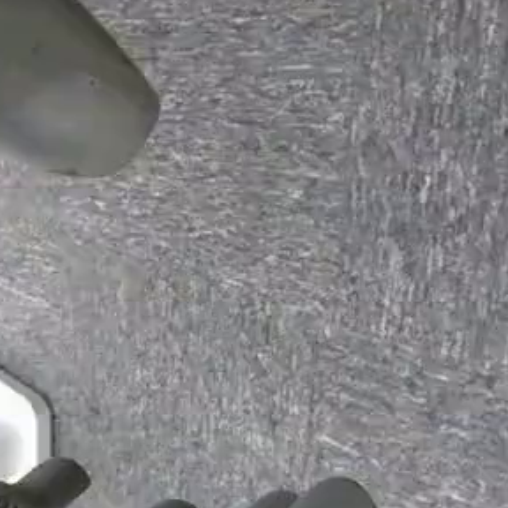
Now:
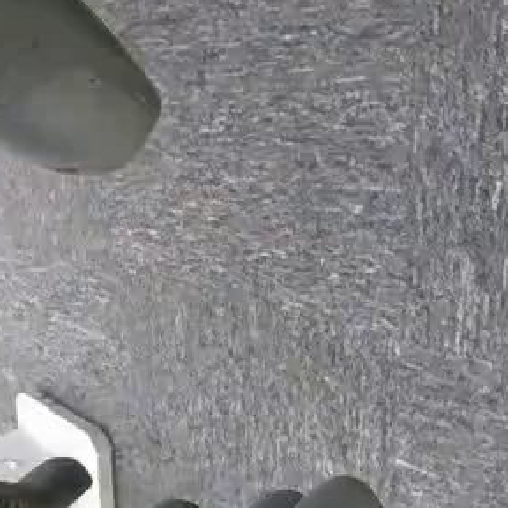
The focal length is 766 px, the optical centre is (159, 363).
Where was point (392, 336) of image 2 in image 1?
[323, 318]
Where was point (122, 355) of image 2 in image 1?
[65, 324]
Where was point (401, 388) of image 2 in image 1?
[329, 369]
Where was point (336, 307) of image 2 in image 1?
[272, 288]
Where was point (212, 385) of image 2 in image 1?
[151, 357]
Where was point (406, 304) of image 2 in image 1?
[338, 288]
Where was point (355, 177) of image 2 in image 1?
[296, 162]
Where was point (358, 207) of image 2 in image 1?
[298, 192]
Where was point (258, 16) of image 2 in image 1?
out of view
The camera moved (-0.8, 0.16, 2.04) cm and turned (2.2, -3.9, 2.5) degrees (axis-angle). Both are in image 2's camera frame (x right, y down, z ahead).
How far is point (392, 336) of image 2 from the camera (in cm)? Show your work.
Match in image 1: (323, 318)
Lens distortion: small
Corrected for the turn = (323, 318) rotated by (-2.2, 3.9, -2.5) degrees = (377, 339)
Parallax in x = 377 − 392 = -15 px
Pixels from centre = 377 − 159 = 218 px
Depth = (focal length × move right − pixels from centre × move ahead) / parallax = (766 × (-0.8) − 218 × 2.04) / (-15) = (-612.8 − 444.72) / (-15) = -1057.52 / (-15) = 70.5 cm
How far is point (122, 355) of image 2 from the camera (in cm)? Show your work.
Match in image 1: (65, 324)
Lens distortion: small
Corrected for the turn = (65, 324) rotated by (-2.2, 3.9, -2.5) degrees = (117, 357)
Parallax in x = 117 − 122 = -5 px, too small to triangulate
Estimated depth ≈ 107.7 cm
